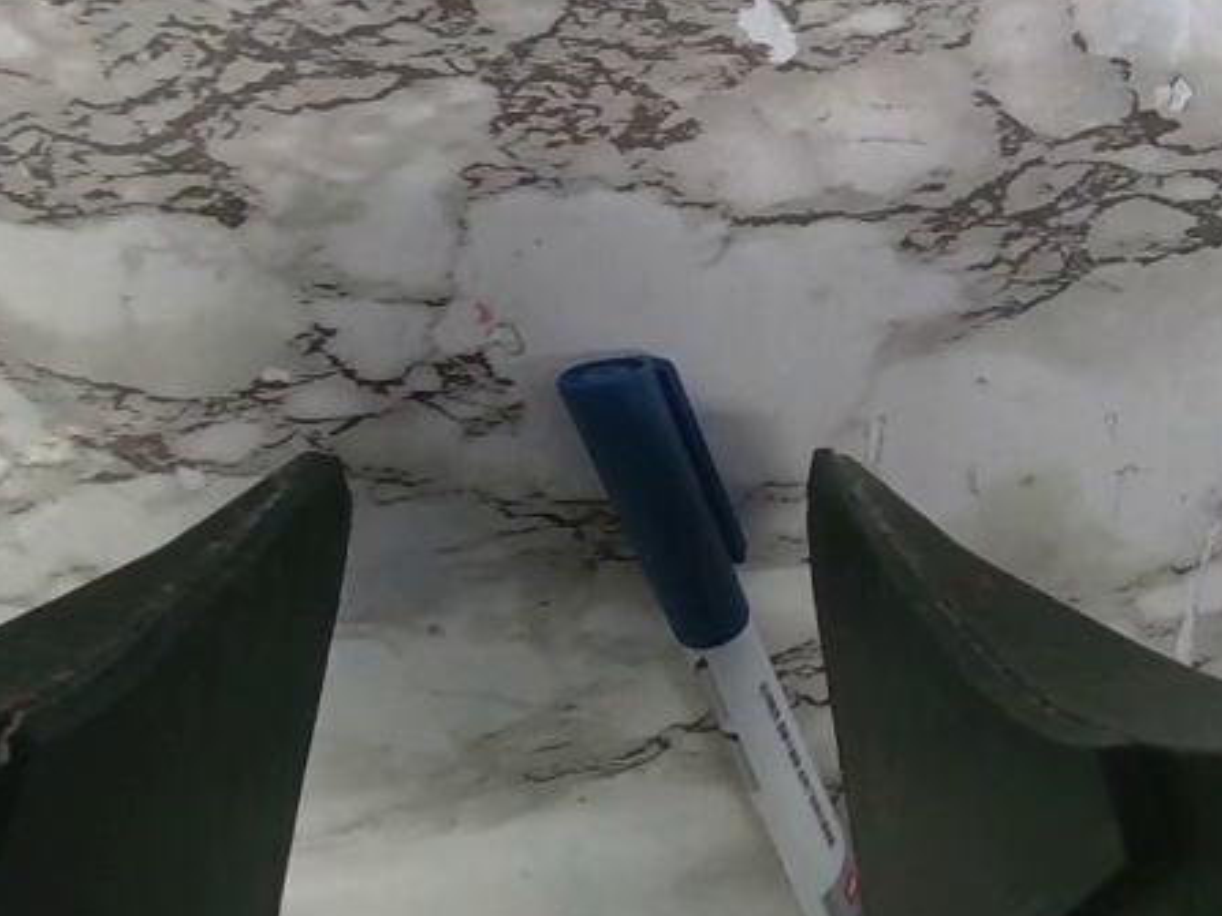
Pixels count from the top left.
To fit around the blue cap, the fingers should spread 0.014 metres.
Measured from the camera, the blue cap is 0.147 metres away.
